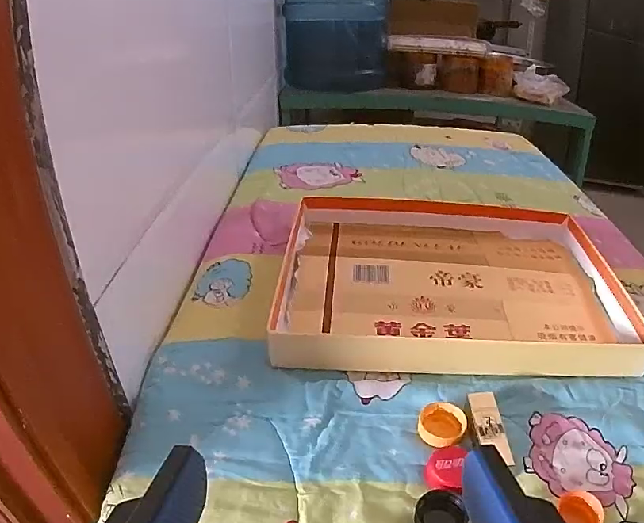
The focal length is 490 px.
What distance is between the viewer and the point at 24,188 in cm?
21.0

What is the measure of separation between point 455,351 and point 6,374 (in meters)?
0.275

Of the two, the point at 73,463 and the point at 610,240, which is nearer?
the point at 73,463

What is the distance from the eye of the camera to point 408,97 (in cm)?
112.3

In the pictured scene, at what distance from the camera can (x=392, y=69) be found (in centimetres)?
117.7

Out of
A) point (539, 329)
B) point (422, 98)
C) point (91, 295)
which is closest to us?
point (91, 295)

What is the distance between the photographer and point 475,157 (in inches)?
29.61

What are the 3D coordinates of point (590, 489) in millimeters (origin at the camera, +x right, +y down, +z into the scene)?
(165, 135, 241)

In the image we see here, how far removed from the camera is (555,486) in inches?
9.72

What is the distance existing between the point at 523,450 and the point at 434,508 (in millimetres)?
78

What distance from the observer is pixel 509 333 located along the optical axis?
37.0 cm

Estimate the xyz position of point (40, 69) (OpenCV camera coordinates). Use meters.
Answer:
(-0.144, -0.104, 0.208)

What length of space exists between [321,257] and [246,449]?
215mm

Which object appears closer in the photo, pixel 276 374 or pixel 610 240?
pixel 276 374

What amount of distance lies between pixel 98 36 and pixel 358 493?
0.322m

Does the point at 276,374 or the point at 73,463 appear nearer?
the point at 73,463

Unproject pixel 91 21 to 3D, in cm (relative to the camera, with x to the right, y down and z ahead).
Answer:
(-14.2, -15.3, 25.3)

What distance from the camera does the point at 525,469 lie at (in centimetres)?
25.8

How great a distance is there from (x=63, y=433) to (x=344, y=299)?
245 mm

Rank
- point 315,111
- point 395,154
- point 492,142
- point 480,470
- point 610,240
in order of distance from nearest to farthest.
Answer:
point 480,470, point 610,240, point 395,154, point 492,142, point 315,111

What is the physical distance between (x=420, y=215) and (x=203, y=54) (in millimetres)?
299

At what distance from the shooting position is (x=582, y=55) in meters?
1.783

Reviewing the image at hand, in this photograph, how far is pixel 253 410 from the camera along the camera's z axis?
12.06 inches
